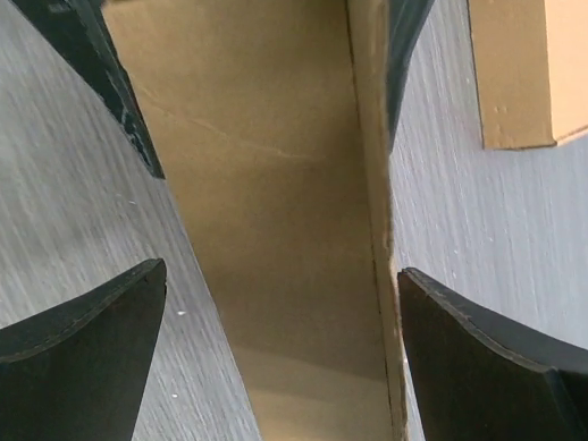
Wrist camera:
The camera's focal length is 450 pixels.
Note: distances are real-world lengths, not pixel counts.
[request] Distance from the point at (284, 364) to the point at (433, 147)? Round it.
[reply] The distance is about 11 inches.
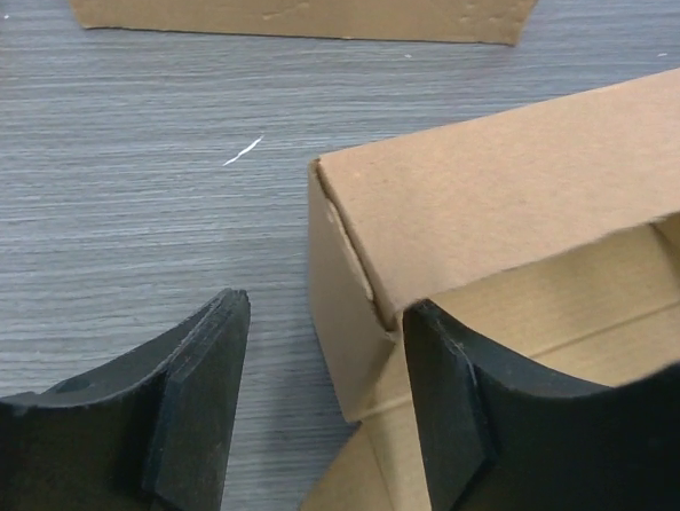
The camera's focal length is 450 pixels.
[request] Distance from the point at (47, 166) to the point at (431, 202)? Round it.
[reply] The distance is about 8 inches.
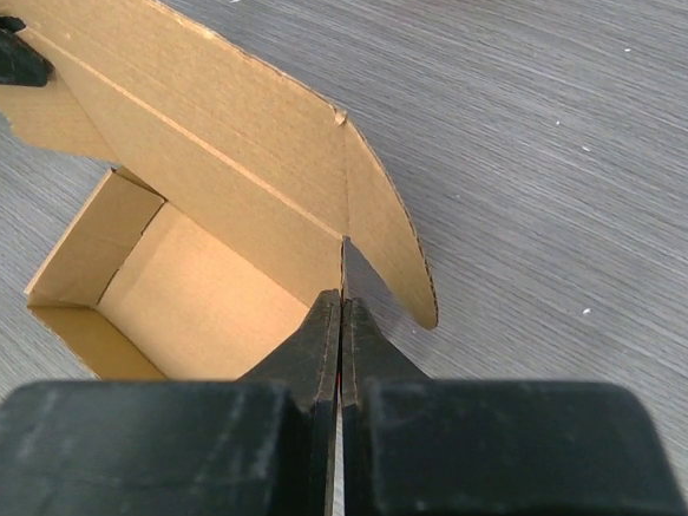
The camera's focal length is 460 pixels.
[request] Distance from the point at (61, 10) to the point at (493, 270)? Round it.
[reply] The distance is about 9 inches.
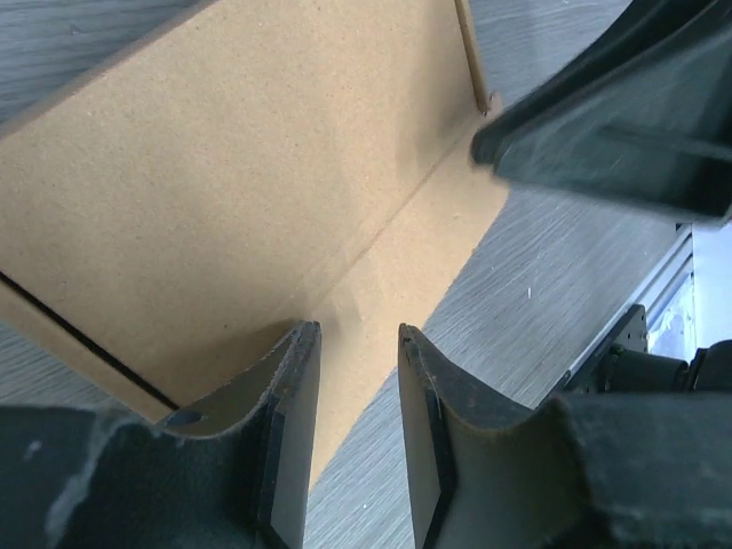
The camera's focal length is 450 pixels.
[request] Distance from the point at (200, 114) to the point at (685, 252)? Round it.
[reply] The distance is about 27 inches.
